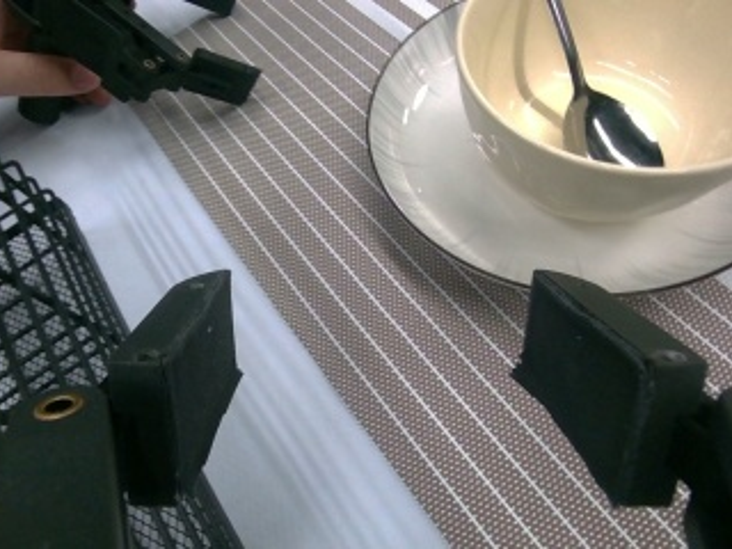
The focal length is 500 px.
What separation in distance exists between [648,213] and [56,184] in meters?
0.306

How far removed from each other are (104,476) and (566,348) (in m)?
0.073

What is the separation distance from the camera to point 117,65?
23.5 cm

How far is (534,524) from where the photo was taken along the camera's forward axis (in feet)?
0.593

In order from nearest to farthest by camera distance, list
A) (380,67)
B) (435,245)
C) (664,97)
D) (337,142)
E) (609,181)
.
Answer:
(609,181) → (435,245) → (664,97) → (337,142) → (380,67)

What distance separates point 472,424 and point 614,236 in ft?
0.328

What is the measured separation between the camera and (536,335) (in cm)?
9.8

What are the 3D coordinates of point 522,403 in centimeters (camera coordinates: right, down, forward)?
(6.1, 5.1, 19.9)

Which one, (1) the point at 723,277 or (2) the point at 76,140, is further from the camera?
(2) the point at 76,140

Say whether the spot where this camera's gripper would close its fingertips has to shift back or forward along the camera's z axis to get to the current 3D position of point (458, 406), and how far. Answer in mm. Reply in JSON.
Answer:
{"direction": "forward", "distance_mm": 89}

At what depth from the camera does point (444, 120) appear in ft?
0.839

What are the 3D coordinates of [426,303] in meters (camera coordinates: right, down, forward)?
(0.026, 0.013, 0.223)

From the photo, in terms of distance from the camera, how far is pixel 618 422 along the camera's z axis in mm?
75

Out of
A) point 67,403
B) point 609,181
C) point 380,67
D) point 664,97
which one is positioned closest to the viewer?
point 67,403

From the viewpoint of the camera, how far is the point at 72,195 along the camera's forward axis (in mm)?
279

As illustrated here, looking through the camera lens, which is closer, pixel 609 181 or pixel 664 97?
pixel 609 181

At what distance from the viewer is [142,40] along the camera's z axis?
240 millimetres

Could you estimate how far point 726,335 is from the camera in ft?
0.661

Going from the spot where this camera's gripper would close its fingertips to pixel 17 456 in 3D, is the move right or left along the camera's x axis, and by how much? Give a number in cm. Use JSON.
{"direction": "left", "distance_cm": 4.4}

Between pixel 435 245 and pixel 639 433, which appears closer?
pixel 639 433

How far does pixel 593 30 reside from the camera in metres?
0.228

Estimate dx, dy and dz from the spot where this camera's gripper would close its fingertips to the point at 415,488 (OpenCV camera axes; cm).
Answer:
(1.6, 7.5, 7.8)

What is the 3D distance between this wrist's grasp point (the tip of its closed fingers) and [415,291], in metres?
0.115

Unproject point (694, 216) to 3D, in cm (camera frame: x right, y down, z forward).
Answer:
(13.7, -2.4, 21.4)

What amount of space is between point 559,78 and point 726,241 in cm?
10.3

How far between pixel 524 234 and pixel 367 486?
125mm

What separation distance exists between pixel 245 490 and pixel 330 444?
0.127 ft
